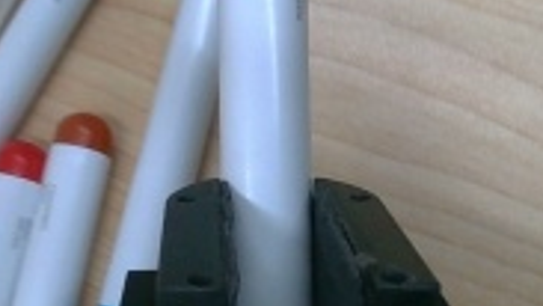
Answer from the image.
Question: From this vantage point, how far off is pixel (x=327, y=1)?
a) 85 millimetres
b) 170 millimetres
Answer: b

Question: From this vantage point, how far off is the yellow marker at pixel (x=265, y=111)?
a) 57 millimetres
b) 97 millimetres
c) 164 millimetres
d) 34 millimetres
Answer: b

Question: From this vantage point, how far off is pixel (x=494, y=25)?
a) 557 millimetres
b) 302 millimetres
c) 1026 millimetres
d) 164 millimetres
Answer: d

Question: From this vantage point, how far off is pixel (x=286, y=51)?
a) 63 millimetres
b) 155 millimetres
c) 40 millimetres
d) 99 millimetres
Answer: d

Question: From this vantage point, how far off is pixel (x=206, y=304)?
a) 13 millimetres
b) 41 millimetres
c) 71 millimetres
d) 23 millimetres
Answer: c

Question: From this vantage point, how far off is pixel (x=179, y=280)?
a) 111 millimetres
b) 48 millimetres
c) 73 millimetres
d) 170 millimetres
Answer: c

